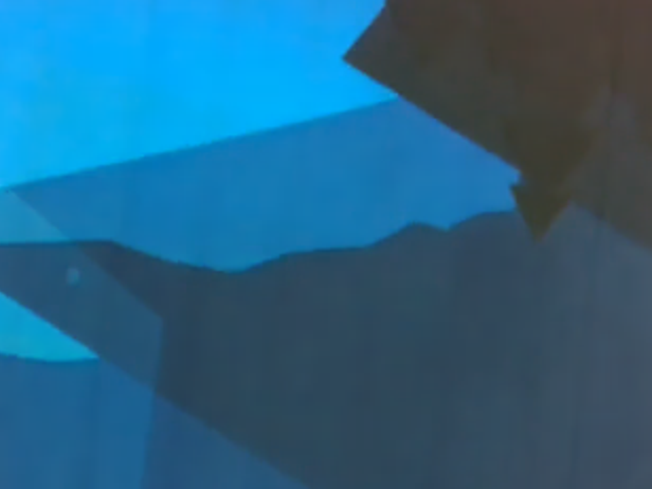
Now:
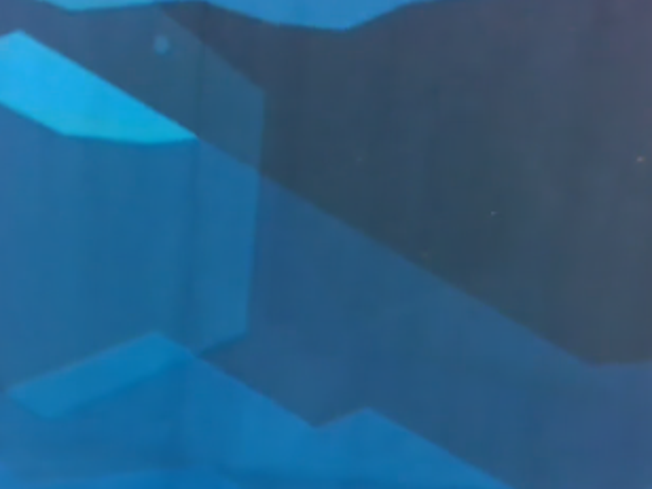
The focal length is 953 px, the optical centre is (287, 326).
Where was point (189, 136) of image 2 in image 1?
[91, 356]
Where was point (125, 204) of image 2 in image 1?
[28, 415]
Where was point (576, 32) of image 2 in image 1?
[444, 284]
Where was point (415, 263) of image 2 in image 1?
[297, 484]
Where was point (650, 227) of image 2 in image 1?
[517, 462]
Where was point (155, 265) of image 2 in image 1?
[51, 474]
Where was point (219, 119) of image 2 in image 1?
[120, 343]
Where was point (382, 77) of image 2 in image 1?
[270, 313]
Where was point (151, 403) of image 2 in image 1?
out of view
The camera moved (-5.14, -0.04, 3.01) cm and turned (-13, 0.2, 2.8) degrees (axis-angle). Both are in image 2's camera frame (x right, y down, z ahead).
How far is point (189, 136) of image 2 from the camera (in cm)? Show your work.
In image 1: (91, 356)
Lens distortion: small
Without the rotation = (91, 356) rotated by (13, -0.2, -2.8) degrees = (80, 147)
Parallax in x = 80 - 189 = -109 px
Pixels from centre = 80 - 287 = -207 px
Depth = (focal length * move right - pixels from centre * move ahead) / parallax = (953 * (-5.14) - (-207) * 3.01) / (-109) = (-4898.42 - (-623.07)) / (-109) = -4275.35 / (-109) = 39.2 cm
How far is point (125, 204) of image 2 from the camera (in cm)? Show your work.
In image 1: (28, 415)
Lens distortion: small
Without the rotation = (28, 415) rotated by (13, -0.2, -2.8) degrees = (23, 211)
Parallax in x = 23 - 125 = -102 px
Pixels from centre = 23 - 287 = -264 px
Depth = (focal length * move right - pixels from centre * move ahead) / parallax = (953 * (-5.14) - (-264) * 3.01) / (-102) = (-4898.42 - (-794.64)) / (-102) = -4103.78 / (-102) = 40.2 cm
